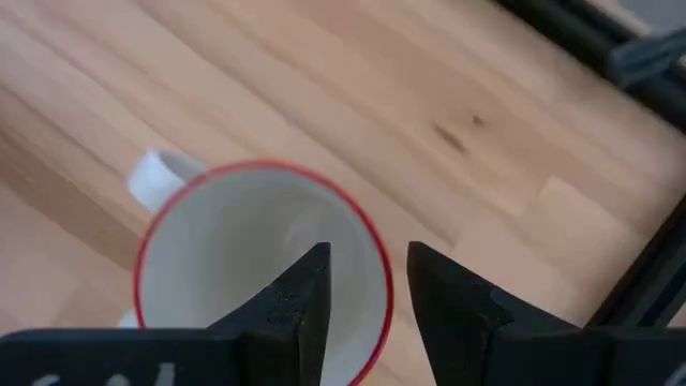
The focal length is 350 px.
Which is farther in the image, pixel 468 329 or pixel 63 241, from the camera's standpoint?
pixel 63 241

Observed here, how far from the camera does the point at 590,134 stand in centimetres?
21.5

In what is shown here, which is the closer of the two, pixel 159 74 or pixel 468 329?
pixel 468 329

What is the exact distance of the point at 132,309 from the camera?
0.223 m

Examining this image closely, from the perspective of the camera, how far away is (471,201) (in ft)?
0.712

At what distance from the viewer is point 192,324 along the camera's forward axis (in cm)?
14.4

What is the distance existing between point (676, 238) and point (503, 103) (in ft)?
0.421

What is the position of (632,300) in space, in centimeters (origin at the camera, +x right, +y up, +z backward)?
(17.2, -6.2, -20.1)

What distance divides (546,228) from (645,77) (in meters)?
0.102

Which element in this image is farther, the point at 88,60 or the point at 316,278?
the point at 88,60

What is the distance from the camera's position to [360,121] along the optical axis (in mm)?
220

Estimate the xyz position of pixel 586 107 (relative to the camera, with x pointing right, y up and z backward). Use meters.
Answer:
(0.155, 0.055, -0.216)

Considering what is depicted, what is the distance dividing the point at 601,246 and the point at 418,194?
0.118 metres

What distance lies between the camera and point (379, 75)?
0.722 ft

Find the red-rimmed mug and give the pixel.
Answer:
(263, 263)

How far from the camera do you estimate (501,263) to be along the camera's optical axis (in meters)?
0.216

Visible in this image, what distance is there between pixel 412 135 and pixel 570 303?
0.472ft

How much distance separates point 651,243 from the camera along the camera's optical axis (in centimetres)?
21.1
